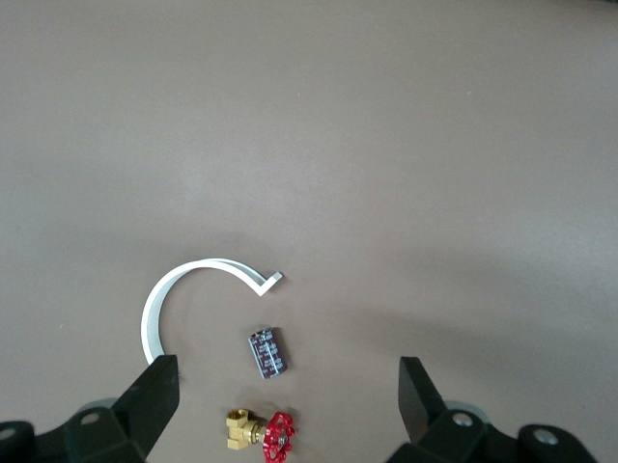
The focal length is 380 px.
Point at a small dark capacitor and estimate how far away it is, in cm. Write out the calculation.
Pixel: (269, 353)
Opposite edges: (259, 331), (276, 375)
Span in the image = √((276 − 259)² + (375 − 331)²) = 47 px
True span ≈ 4.9 cm
Depth = focal length × true span ÷ span in the image = 380 × 4.9 ÷ 47 = 39.6 cm
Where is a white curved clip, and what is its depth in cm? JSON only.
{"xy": [155, 309], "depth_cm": 42.9}
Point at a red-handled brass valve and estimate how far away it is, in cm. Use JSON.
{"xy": [266, 434], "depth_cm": 38.0}
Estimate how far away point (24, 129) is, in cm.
45.8
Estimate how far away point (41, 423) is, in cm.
47.0
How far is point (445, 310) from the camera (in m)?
0.390
